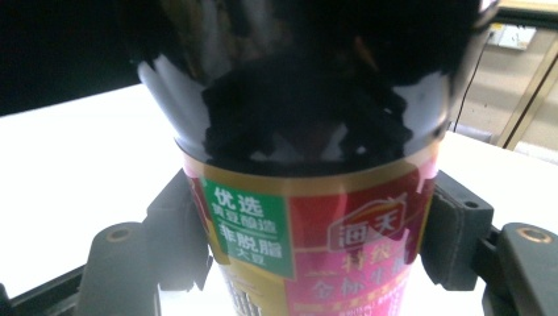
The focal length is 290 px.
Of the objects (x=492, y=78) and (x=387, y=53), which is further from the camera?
(x=492, y=78)

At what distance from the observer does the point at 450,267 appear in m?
0.072

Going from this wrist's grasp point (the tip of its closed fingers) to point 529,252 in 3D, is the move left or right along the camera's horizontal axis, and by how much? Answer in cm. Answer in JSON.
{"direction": "right", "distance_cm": 4.1}

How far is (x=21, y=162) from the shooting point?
25.6 centimetres

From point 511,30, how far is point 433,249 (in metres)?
1.302

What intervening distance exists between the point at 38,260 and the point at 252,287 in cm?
18.2

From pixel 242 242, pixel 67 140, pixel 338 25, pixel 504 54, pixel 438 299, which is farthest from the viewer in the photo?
pixel 504 54

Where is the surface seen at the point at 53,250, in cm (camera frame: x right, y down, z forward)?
(-14.5, 6.0, 18.2)

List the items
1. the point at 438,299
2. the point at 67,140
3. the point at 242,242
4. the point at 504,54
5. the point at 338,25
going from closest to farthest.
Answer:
the point at 338,25
the point at 242,242
the point at 438,299
the point at 67,140
the point at 504,54

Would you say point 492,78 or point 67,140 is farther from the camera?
point 492,78

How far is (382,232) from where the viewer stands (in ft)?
0.187

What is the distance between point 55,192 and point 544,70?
55.89 inches

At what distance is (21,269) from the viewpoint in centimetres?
17.1

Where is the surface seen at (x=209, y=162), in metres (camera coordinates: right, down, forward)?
(-0.013, 0.001, 0.052)

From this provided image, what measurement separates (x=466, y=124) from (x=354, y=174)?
1.462 m

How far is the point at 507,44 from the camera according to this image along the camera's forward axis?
1030 mm

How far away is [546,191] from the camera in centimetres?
27.5

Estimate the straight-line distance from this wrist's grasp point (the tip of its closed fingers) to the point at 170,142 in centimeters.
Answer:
21.4

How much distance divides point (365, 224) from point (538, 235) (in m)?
0.042

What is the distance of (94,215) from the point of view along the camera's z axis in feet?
0.681

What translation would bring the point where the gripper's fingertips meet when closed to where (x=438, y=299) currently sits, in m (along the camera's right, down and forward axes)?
(0.082, 0.074, 0.049)

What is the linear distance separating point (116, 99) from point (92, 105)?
0.029 meters

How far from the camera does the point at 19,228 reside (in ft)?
0.643

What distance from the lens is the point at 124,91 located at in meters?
0.397

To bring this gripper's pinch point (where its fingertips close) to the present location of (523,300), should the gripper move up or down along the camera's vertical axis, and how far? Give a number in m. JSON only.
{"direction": "down", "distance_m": 0.019}

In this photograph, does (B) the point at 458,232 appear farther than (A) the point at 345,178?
Yes

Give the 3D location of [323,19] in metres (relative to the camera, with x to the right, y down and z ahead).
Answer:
(0.005, -0.017, 0.034)
